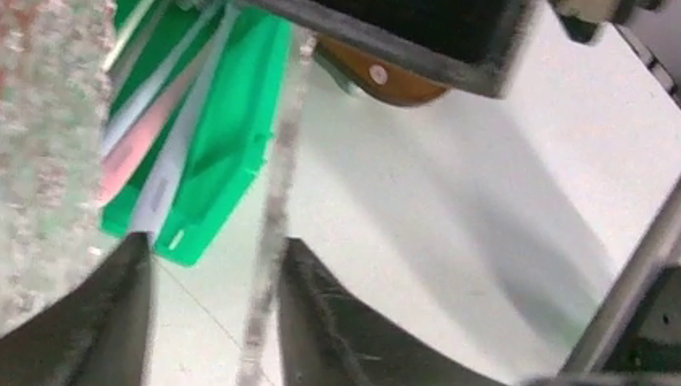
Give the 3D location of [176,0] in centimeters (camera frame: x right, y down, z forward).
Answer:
(-9.5, -11.1, 38.8)

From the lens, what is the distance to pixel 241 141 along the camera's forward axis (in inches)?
13.12

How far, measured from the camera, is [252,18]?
368 millimetres

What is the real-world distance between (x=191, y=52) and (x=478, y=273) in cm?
23.7

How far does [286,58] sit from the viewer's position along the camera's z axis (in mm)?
341

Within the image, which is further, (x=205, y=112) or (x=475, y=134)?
(x=475, y=134)

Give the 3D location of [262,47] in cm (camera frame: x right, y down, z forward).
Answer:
(-4.0, -7.4, 34.9)

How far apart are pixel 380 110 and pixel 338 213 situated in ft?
0.27

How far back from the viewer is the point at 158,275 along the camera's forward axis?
1.198 ft

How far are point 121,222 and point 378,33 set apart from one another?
24.8 cm

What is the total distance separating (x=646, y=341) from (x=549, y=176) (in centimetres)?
12.5

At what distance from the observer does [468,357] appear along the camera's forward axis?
17.91 inches

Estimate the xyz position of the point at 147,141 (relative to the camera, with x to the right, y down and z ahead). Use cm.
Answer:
(-9.5, -2.5, 32.9)

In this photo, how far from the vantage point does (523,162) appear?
20.57 inches

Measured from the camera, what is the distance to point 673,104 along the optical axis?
63.2 cm

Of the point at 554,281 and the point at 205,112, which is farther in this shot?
the point at 554,281

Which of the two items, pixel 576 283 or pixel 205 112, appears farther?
pixel 576 283

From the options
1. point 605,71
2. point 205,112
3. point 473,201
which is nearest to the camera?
point 205,112

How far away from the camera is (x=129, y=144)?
1.062ft

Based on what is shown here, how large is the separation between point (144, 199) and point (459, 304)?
9.06 inches

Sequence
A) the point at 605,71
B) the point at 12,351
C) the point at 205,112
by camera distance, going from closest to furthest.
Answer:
1. the point at 12,351
2. the point at 205,112
3. the point at 605,71

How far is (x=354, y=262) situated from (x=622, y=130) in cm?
27.9

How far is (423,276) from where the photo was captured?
454mm
